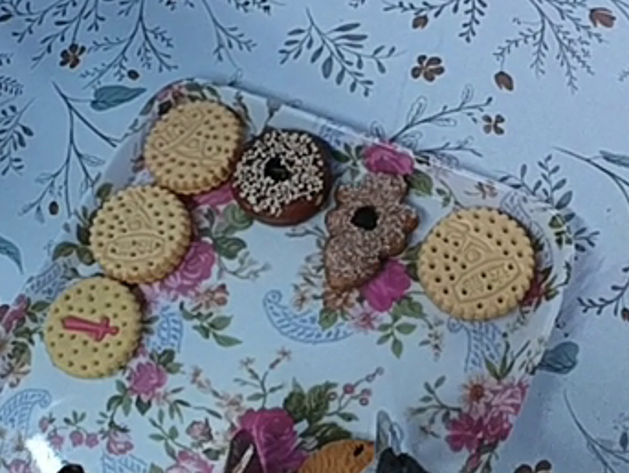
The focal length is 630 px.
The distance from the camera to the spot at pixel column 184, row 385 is 253 millimeters.
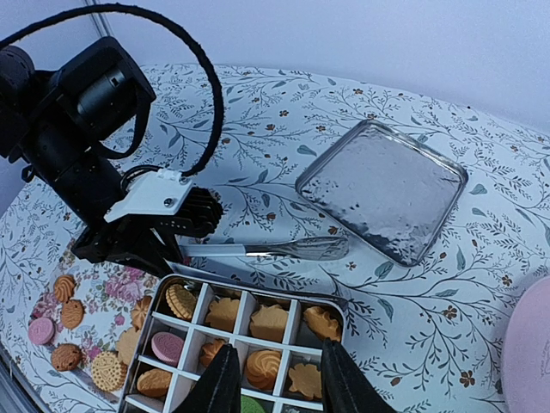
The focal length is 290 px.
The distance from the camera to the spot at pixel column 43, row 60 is 493 millimeters.
